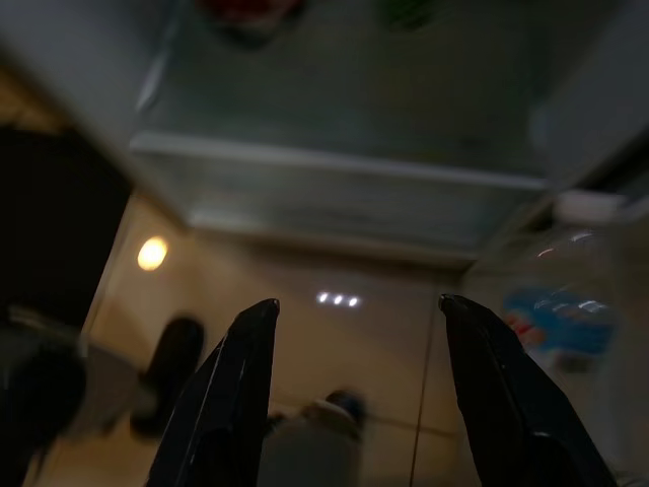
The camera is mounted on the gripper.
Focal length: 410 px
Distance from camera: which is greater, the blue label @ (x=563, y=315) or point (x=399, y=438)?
point (x=399, y=438)
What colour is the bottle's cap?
white
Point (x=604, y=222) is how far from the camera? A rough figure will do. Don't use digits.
eight inches
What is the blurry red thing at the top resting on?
a glass shelf
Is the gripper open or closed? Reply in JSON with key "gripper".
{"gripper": "open"}
